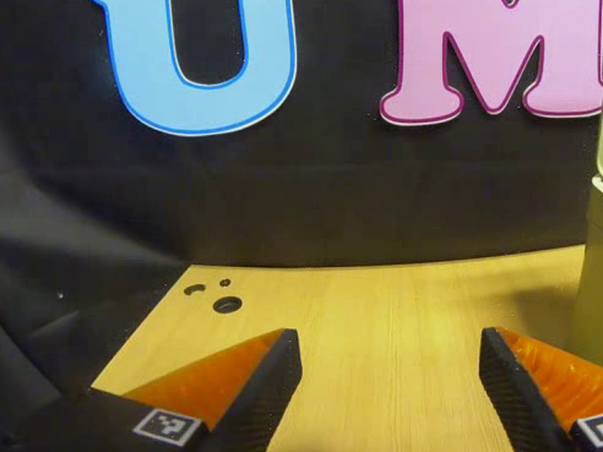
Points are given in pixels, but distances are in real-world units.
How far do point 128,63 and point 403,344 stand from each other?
0.598m

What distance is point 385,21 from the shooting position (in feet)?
1.380

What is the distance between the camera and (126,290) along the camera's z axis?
2.508 feet

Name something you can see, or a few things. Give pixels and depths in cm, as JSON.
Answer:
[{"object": "wooden desktop", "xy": [383, 347], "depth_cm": 52.2}]

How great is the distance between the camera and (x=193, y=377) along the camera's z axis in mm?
120

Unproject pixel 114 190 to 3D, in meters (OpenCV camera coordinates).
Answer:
(-0.330, -0.055, 0.630)

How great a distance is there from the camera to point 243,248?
2.241 feet

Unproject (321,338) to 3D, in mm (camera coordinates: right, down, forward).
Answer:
(23, 190, 561)

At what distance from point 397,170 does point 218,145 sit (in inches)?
10.45

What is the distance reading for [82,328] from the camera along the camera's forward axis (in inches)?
28.78

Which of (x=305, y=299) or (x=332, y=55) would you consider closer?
(x=332, y=55)

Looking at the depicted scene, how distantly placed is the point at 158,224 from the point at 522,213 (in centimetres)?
62.1

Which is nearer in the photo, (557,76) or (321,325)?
(557,76)

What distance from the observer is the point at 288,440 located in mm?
399

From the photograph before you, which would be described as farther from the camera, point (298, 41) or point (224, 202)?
point (224, 202)

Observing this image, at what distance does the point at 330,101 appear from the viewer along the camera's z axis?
495 mm

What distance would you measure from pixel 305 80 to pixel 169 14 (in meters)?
0.224

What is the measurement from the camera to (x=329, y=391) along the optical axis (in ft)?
1.526
